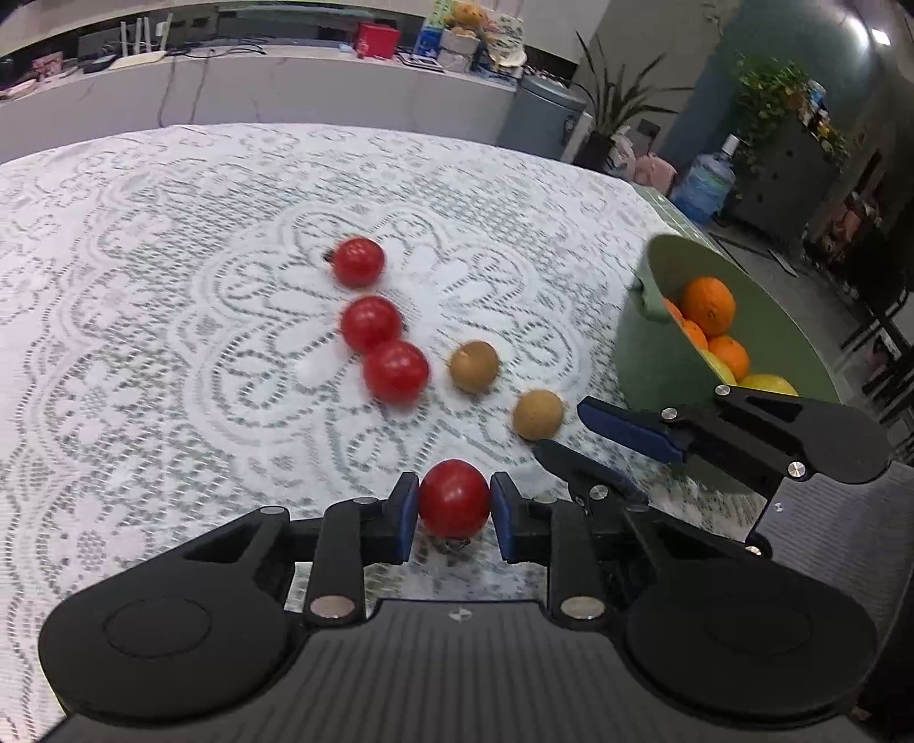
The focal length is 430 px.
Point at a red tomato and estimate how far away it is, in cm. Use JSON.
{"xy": [456, 498], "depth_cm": 14.1}
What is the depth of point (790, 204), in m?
2.216
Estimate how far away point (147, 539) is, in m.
0.130
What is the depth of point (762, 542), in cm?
10.2
